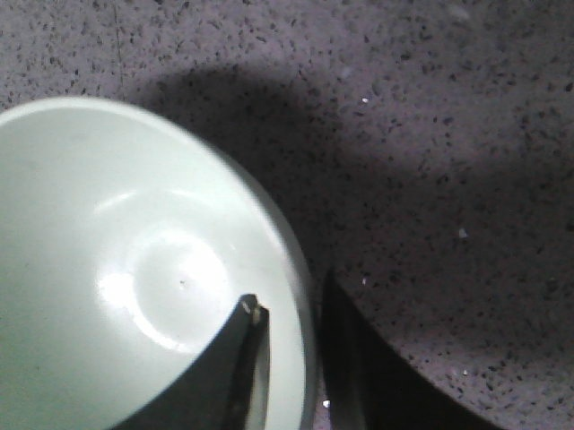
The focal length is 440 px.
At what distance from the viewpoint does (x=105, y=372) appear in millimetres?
167

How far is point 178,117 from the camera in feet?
0.530

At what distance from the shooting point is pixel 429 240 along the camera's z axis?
141mm

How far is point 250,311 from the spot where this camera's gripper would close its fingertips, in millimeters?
21

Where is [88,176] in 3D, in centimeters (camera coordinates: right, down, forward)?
(-6.7, -0.9, 14.6)

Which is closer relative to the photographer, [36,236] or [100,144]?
[100,144]

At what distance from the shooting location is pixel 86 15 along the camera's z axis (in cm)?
16.8

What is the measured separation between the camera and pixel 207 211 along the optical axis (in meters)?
0.155

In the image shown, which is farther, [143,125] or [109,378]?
[109,378]

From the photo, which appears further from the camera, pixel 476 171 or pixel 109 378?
pixel 109 378

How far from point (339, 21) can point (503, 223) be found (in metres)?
0.081

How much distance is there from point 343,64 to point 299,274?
0.077 m

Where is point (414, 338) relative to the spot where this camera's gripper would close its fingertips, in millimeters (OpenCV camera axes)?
(40, 12, 28)

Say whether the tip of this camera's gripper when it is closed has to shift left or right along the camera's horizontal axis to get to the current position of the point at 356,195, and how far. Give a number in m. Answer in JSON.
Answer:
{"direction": "right", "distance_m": 0.021}

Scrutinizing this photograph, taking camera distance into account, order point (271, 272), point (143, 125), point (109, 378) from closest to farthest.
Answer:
point (143, 125)
point (271, 272)
point (109, 378)

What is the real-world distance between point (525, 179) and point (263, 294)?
0.293 ft

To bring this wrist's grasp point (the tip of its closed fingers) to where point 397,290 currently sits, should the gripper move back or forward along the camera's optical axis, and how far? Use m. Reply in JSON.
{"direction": "forward", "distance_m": 0.028}

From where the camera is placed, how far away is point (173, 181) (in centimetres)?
14.8

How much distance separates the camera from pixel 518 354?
0.137 m

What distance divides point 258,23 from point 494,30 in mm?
74

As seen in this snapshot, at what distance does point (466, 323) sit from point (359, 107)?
3.03 inches

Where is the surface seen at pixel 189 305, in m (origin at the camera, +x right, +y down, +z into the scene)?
(-0.038, 0.038, 0.167)

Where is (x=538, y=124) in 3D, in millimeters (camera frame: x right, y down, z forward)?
(72, -24, 129)

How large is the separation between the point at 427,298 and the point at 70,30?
0.165 meters

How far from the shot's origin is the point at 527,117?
12.9 centimetres

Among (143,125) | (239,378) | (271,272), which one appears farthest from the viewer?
(271,272)

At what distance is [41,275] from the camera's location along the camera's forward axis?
0.520ft
